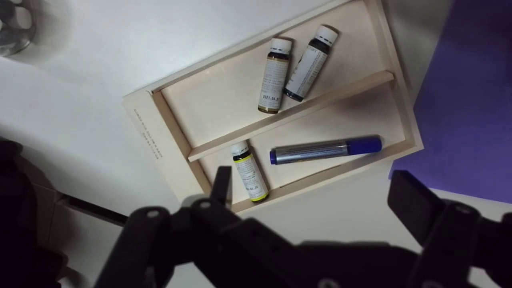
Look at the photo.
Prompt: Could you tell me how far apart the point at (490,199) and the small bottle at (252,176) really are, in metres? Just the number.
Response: 0.298

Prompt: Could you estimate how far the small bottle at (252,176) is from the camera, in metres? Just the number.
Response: 0.344

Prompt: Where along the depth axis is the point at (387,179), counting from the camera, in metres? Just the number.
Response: 0.364

